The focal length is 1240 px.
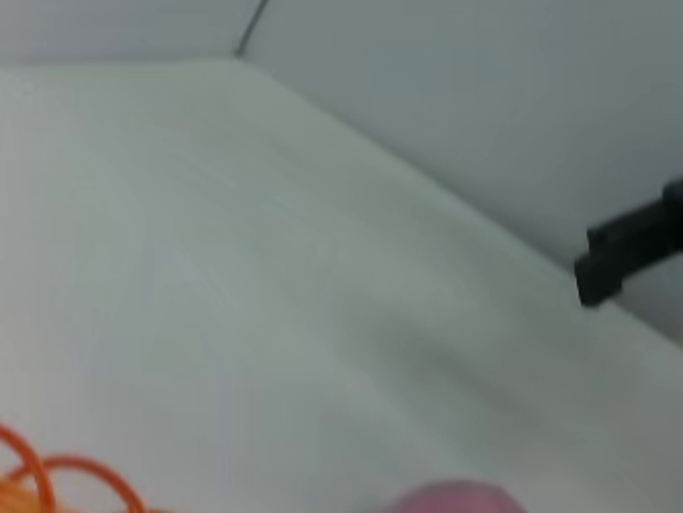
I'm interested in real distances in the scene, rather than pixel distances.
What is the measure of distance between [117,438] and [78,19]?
13.84 inches

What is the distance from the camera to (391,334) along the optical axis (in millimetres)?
646

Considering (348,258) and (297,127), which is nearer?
(348,258)

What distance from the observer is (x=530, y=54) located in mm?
857

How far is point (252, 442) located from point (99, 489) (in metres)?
0.09

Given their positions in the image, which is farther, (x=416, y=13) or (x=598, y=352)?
(x=416, y=13)

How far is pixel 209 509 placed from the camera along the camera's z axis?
444 millimetres

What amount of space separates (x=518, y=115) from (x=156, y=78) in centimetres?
25.2

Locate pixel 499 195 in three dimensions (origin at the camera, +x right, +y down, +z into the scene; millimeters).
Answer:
(112, -44, 885)

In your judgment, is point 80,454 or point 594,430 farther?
point 594,430

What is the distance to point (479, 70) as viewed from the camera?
2.867 ft

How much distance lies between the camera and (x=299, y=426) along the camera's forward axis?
0.52 metres

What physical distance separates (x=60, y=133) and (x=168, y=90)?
158mm

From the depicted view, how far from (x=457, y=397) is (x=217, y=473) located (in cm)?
18.5

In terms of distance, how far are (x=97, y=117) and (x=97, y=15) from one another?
0.242 ft

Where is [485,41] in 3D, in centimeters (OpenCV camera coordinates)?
(10.0, -15.0, 86.8)

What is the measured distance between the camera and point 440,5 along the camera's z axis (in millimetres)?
875

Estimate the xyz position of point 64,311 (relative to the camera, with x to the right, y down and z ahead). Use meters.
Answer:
(-0.114, 0.023, 0.509)

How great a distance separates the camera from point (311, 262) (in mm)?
677

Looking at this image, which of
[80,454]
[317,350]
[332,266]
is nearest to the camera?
[80,454]

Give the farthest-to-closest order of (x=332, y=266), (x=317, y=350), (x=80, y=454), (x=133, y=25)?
(x=133, y=25)
(x=332, y=266)
(x=317, y=350)
(x=80, y=454)

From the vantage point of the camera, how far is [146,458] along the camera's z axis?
450mm

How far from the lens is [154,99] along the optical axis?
77.8 cm
